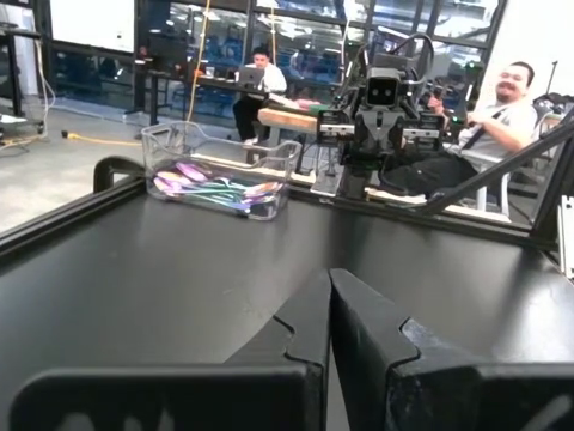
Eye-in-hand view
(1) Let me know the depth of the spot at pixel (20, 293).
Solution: 370 mm
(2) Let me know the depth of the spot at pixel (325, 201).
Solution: 746 mm
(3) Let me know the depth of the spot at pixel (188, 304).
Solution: 392 mm
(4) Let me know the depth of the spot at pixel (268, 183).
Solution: 724 mm
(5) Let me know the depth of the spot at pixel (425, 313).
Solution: 440 mm
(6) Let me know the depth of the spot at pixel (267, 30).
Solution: 3557 mm
